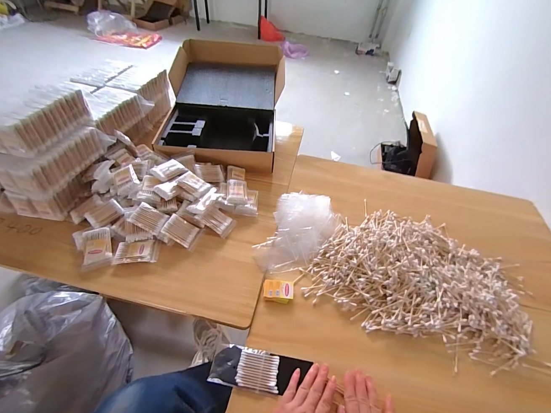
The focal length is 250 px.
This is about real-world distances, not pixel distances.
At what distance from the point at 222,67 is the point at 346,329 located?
1043 millimetres

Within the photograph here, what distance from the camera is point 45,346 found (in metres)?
0.673

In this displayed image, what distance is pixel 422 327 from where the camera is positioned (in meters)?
0.529

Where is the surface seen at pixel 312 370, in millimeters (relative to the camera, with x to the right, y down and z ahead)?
(68, 301, 464)

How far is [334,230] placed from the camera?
0.678 metres

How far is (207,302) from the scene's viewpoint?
536mm

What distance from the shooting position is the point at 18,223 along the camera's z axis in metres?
0.625

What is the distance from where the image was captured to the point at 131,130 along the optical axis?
0.857m

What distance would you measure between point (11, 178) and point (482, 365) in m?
1.080

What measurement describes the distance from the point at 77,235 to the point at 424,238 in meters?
0.874

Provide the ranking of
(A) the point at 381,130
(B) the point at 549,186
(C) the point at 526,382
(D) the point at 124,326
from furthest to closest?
1. (A) the point at 381,130
2. (B) the point at 549,186
3. (D) the point at 124,326
4. (C) the point at 526,382

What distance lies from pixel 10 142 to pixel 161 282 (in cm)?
45.1

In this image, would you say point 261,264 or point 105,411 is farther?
point 261,264

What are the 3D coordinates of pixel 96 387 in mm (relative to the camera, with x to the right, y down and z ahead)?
(-537, 541, 757)

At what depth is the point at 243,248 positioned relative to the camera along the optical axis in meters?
0.617

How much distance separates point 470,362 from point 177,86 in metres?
1.129

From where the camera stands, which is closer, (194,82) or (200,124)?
(200,124)

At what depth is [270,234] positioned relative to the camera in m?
0.646

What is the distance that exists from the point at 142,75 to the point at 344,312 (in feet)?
3.224

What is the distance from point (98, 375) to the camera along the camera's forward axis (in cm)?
77.4

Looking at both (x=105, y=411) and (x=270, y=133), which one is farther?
(x=270, y=133)

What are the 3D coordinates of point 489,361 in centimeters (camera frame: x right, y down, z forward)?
(43.0, 31.2, 50.9)

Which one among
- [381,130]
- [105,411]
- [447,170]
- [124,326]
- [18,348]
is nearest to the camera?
[105,411]
